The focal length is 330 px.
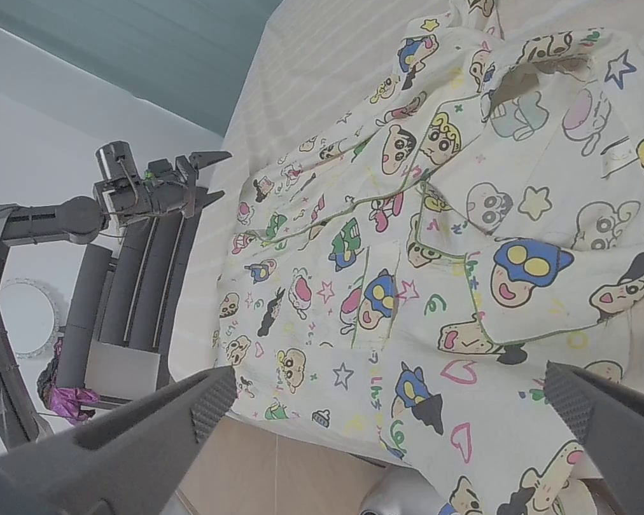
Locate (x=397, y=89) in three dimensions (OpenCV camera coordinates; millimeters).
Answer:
(80, -184, 326)

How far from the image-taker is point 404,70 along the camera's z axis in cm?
31.5

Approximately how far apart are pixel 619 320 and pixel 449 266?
4.60 inches

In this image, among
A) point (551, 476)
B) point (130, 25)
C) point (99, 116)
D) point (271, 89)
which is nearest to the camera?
point (551, 476)

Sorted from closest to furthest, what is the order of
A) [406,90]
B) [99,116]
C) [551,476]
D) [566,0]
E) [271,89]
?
[551,476] < [566,0] < [406,90] < [271,89] < [99,116]

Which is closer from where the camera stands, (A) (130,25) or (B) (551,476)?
(B) (551,476)

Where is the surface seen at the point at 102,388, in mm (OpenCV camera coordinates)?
(-1439, 872, 1950)

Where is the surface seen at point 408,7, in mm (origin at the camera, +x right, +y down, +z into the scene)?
(115, -362, 382)

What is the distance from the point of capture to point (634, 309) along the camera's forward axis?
127 mm

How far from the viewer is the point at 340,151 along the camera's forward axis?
0.395 m

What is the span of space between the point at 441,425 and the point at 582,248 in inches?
5.37

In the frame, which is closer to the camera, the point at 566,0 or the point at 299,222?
the point at 566,0

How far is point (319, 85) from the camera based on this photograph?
53.4 cm

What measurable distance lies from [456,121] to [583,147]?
118 millimetres

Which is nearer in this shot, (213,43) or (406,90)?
(406,90)

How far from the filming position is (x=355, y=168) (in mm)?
353

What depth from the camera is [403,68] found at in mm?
318

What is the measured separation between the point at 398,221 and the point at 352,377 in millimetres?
141

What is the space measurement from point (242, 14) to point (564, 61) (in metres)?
1.910

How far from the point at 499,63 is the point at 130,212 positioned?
0.507 metres

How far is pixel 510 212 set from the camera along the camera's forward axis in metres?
0.199

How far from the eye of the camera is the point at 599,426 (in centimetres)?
5.7

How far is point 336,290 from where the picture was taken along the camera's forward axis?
331mm
